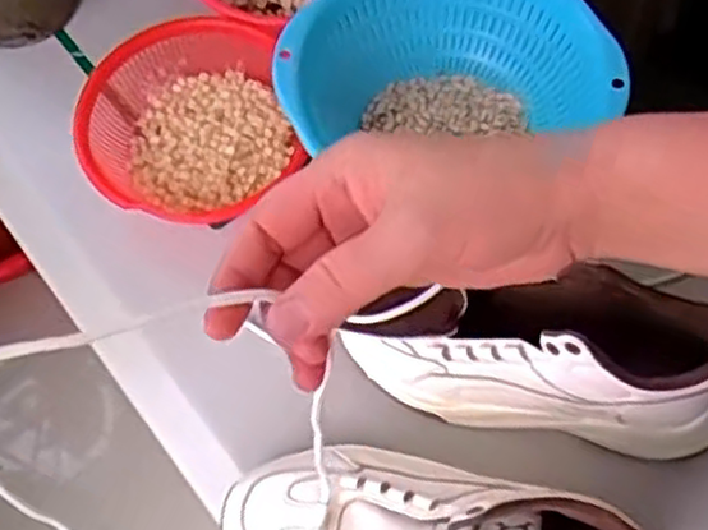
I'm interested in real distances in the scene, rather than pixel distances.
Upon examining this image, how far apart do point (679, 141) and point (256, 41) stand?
1.508ft

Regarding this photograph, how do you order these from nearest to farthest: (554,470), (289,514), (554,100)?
(289,514)
(554,470)
(554,100)

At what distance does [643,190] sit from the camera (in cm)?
30.2

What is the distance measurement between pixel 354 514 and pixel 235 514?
0.243 feet

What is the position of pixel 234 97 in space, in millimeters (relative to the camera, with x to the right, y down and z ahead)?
(-97, -135, 718)

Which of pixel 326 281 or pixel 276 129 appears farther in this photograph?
pixel 276 129

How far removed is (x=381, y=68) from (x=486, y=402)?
29.6cm

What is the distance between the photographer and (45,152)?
723 millimetres

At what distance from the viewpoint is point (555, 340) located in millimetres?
518

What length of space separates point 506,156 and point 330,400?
35.7 cm

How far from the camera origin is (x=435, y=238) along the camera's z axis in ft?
0.946

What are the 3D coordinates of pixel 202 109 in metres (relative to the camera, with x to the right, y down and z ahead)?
(-0.122, -0.126, 0.717)

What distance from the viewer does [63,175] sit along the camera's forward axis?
71.2cm

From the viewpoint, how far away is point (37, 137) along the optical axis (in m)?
0.731

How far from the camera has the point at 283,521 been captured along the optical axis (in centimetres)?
54.4

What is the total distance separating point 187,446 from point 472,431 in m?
0.203

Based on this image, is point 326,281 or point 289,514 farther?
point 289,514

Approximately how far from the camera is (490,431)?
2.016 ft

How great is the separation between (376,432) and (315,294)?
0.341m

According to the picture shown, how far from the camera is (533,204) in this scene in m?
0.297

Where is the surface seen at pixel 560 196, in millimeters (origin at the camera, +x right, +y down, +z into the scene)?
(69, -23, 298)

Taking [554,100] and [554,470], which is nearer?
[554,470]

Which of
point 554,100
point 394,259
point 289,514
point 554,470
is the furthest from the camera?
point 554,100
